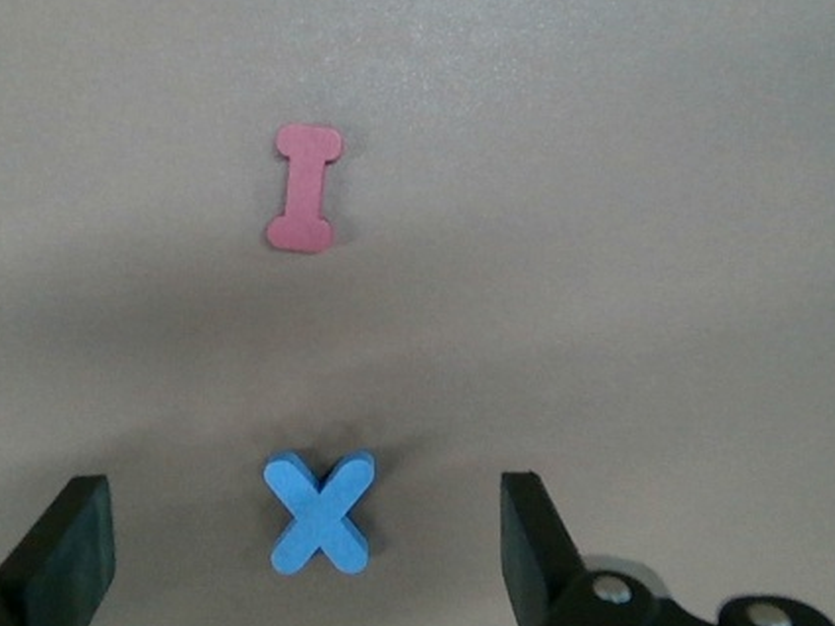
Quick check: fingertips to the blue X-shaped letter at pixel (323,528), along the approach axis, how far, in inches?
Still 1.3 inches.
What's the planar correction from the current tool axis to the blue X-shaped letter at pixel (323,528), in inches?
Move the gripper 0.1 inches to the right and 1.0 inches down.
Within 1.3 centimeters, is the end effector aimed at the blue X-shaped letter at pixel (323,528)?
no
